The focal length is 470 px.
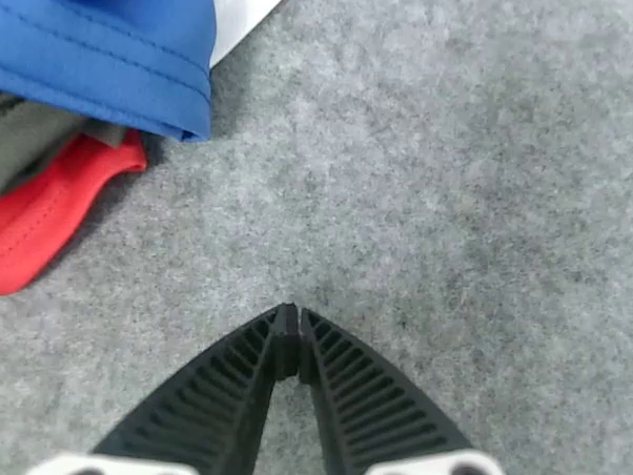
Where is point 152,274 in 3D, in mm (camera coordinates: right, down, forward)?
(-48, 11, 141)

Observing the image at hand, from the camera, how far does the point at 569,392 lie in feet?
0.448

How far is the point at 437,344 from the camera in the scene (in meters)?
0.139

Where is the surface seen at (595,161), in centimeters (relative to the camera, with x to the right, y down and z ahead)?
(8.9, -2.4, 14.9)

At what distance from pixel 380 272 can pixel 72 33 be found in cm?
9.8

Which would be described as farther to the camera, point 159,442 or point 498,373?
point 498,373

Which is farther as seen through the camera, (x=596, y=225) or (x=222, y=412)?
(x=596, y=225)

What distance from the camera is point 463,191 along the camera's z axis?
147 millimetres

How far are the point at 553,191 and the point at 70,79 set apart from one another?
13.6 centimetres

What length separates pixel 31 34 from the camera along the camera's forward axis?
97 millimetres

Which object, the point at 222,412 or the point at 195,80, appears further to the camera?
the point at 195,80

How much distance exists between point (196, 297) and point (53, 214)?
1.76 inches

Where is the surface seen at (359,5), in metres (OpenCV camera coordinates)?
(0.014, -0.076, 0.157)

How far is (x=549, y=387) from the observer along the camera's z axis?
5.38 inches

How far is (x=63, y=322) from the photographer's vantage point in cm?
13.9

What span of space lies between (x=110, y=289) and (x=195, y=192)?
0.122 feet

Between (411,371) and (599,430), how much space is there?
0.057 m

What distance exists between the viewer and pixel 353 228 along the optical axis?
0.474 feet

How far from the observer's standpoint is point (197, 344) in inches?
5.44

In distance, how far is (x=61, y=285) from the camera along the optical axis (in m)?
0.141

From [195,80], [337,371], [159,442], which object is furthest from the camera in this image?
[195,80]

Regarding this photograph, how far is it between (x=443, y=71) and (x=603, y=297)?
0.283 feet

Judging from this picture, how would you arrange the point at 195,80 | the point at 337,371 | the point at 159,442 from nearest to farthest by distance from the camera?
the point at 159,442
the point at 337,371
the point at 195,80
